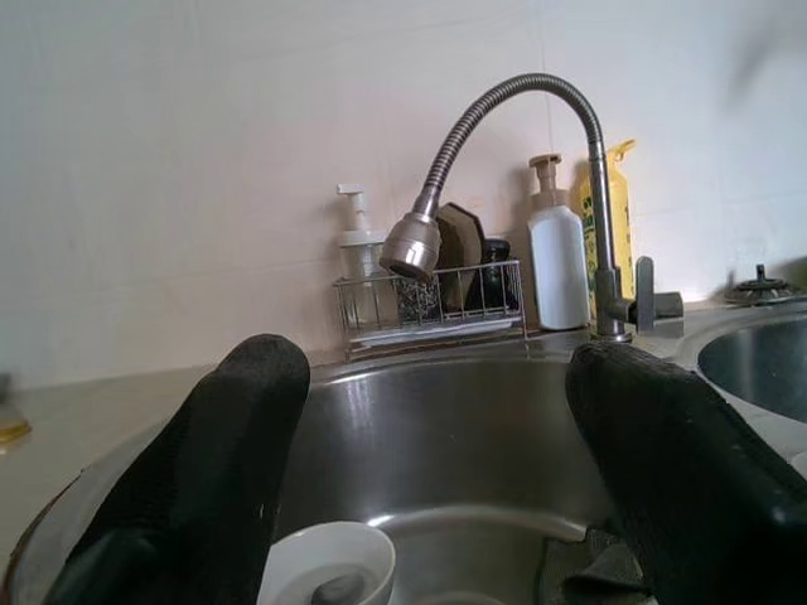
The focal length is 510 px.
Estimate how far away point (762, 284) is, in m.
0.562
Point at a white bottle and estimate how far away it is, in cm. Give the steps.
Pixel: (556, 227)
Opposite edges: (548, 155), (565, 327)
Span in the image = √((565 − 548)² + (327 − 155)²) = 173 px
Actual span ≈ 18.2 cm
Distance = focal length × actual span ÷ span in the image = 510 × 18.2 ÷ 173 = 53.7 cm
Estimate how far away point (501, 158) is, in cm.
58.5
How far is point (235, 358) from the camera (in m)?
0.086
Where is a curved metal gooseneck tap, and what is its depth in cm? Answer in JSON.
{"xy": [410, 252], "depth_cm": 35.2}
